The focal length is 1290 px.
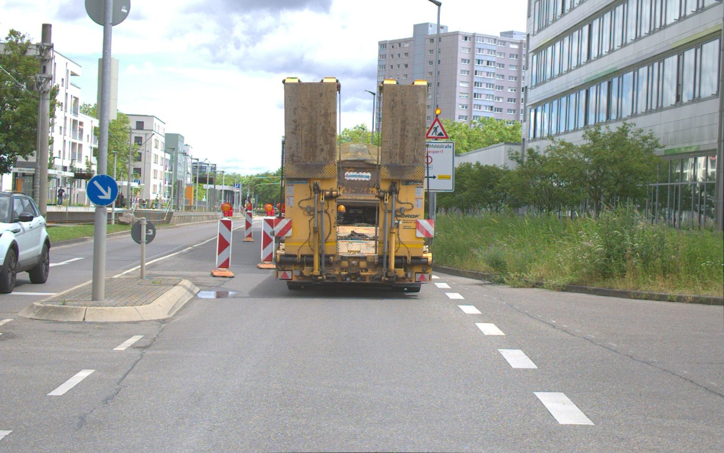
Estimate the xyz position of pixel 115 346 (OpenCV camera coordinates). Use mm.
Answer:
(-2558, 1300, 13558)

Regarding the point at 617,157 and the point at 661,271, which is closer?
the point at 661,271

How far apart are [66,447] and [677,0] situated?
4709 centimetres

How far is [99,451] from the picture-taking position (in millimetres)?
7809

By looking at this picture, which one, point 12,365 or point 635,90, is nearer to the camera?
point 12,365

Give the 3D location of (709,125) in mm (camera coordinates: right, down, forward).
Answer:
(12742, -3460, 46988)

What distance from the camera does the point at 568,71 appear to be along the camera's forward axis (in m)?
71.6

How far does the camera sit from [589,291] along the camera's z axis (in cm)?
2293

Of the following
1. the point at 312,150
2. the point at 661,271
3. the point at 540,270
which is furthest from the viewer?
the point at 540,270

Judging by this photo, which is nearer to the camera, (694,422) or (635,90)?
(694,422)

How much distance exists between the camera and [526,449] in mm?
8183

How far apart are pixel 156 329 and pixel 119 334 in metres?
0.63

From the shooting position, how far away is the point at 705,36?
4727cm

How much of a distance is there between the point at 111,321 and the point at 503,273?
11464 mm

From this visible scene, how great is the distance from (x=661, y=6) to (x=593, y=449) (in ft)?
158

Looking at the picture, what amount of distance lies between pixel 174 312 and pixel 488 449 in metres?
9.34

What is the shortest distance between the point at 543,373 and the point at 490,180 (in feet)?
133

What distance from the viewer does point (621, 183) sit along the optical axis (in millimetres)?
33947

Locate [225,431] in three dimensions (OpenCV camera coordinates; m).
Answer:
(-0.91, 1.40, 8.73)

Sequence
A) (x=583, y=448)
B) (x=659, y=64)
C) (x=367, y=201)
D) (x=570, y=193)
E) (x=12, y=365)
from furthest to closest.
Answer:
(x=659, y=64)
(x=570, y=193)
(x=367, y=201)
(x=12, y=365)
(x=583, y=448)

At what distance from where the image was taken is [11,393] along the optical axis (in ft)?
33.3

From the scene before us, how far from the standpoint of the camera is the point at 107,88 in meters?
17.1

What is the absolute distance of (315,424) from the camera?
9.05m
